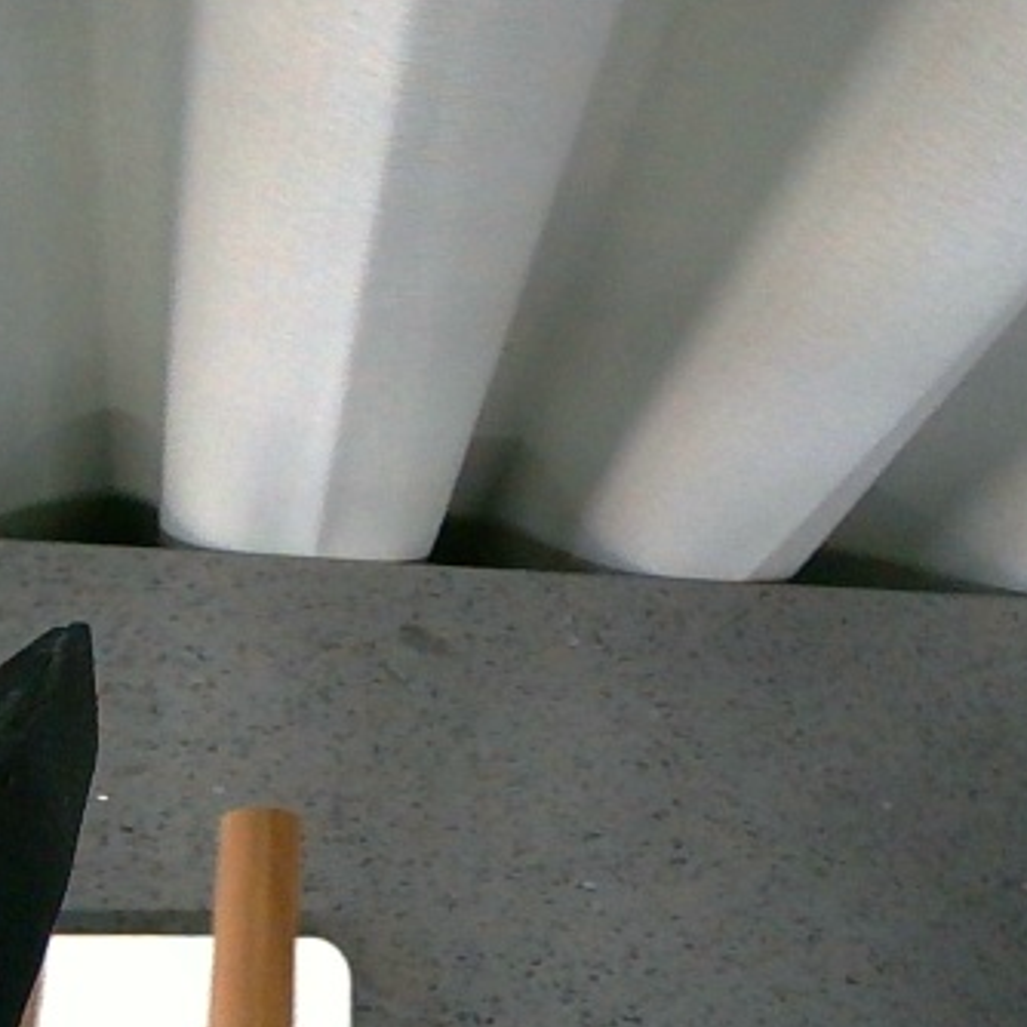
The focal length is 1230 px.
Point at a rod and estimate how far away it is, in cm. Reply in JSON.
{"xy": [253, 973], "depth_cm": 20.1}
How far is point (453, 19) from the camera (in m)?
0.212
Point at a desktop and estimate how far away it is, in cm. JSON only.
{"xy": [724, 807], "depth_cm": 37.0}
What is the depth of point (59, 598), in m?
0.363
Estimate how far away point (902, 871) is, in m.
0.370
